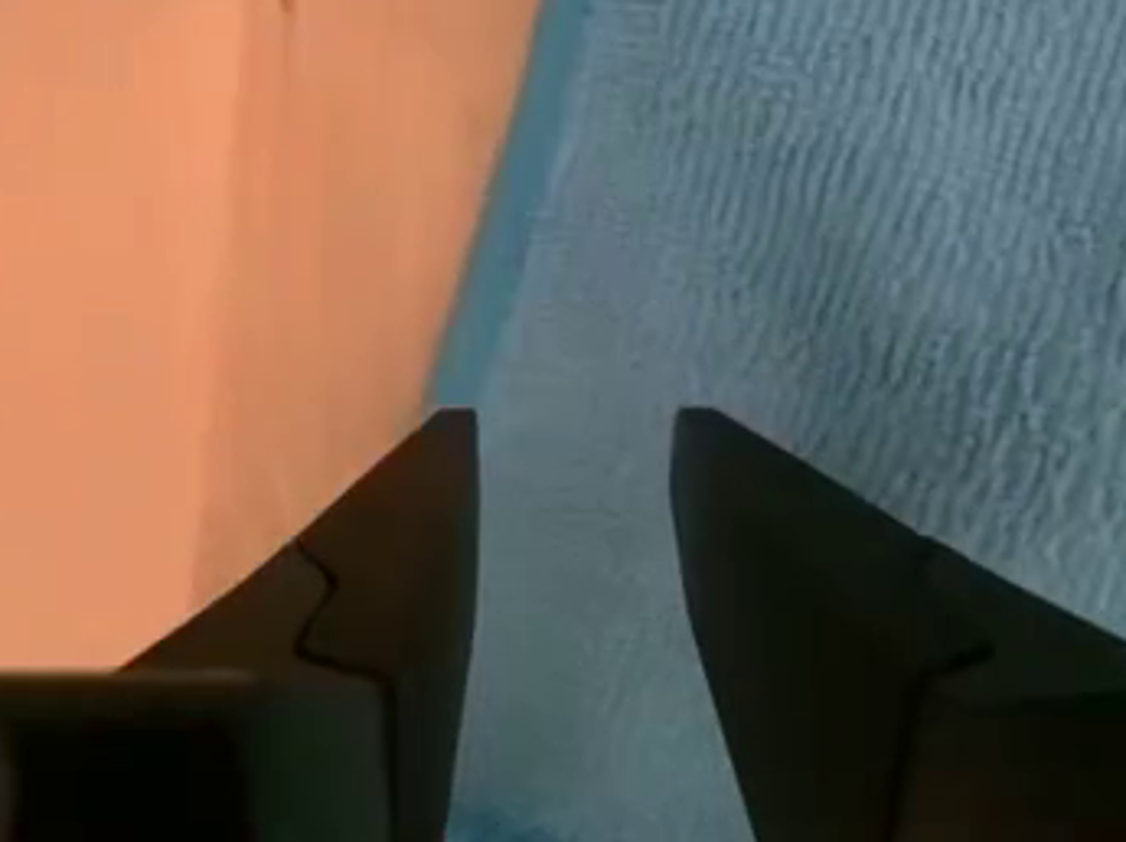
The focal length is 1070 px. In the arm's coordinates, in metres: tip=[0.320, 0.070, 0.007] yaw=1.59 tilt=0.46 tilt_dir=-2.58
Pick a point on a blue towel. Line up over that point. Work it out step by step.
Blue towel: pixel (1016, 181)
Where the gripper would land: (618, 427)
Gap right in the picture: about 0.044 m
Gap up in the picture: about 0.027 m
Picture right, in the arm's axes = (cos(yaw), sin(yaw)) = (cos(1.59), sin(1.59)) = (-0.019, 1.000)
Picture up, in the arm's axes = (-sin(yaw), cos(yaw)) = (-1.000, -0.019)
Move = gap right * picture right + gap up * picture up = 0.044 * (-0.019, 1.000) + 0.027 * (-1.000, -0.019) = (-0.028, 0.043) m
Target = tip + move = (0.320, 0.070) + (-0.028, 0.043) = (0.292, 0.113) m
Length of the move = sqrt((-0.028)^2 + 0.043^2) = 0.051 m
Lined up already (within 0.02 m)? 0.051 >= 0.02, so no
